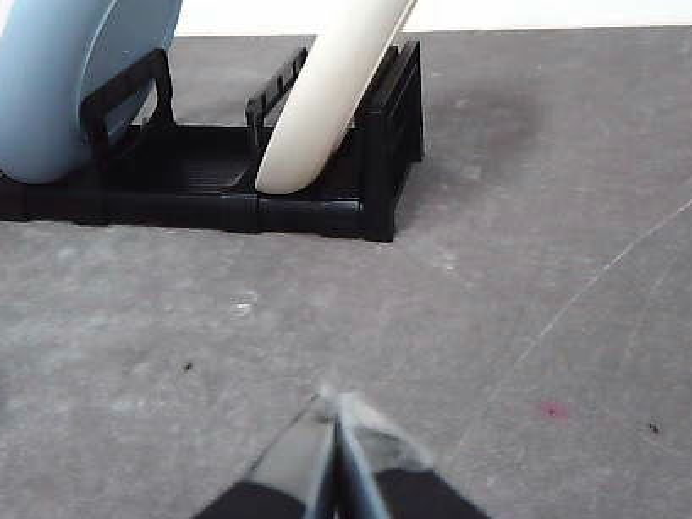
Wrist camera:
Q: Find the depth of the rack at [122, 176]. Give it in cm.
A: 48.5 cm
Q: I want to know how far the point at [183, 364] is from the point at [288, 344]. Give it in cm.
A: 4.8 cm
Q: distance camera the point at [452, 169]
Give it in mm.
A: 494 mm
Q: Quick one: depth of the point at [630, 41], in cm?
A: 67.4 cm
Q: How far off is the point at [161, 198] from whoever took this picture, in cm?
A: 45.3 cm
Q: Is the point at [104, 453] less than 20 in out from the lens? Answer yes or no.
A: yes
